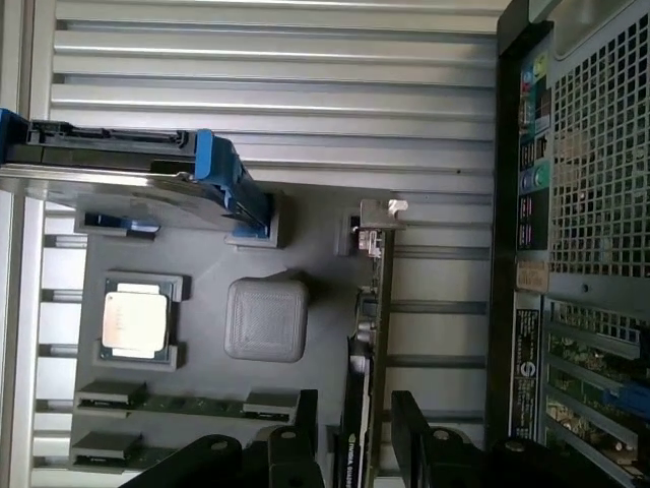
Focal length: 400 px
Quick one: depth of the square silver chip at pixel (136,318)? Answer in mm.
268 millimeters
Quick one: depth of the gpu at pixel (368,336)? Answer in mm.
216 millimeters
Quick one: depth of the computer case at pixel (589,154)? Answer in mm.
200 millimeters
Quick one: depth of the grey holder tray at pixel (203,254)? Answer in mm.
285 millimeters
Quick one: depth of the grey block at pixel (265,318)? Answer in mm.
143 millimeters
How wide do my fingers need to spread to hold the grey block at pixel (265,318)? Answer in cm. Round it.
3 centimeters
